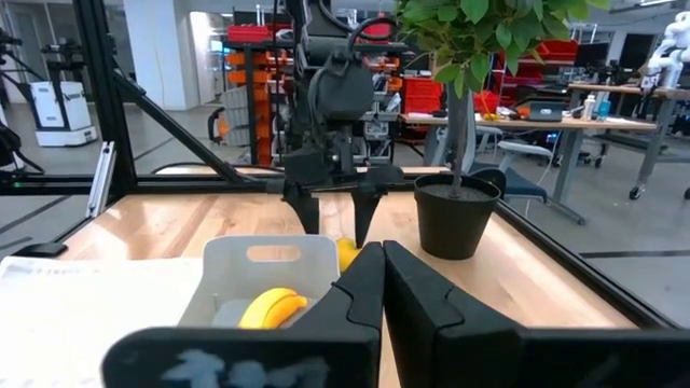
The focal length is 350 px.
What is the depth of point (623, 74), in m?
3.711
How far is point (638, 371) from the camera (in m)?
0.035
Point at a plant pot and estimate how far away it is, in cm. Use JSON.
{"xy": [454, 217], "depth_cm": 46.2}
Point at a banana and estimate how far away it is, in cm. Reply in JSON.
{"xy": [278, 302], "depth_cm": 35.2}
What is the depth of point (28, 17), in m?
3.844
